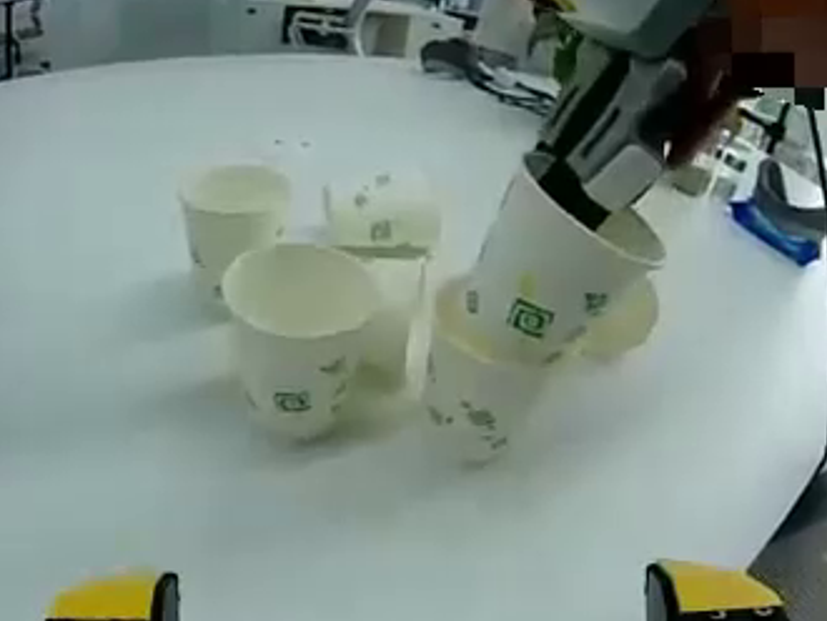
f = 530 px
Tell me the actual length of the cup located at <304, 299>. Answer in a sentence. The length of the cup located at <304, 299> is about 9.2 cm.
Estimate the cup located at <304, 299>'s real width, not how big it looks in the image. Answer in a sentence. To fit around the cup located at <304, 299>, the fingers should spread 5.8 cm.
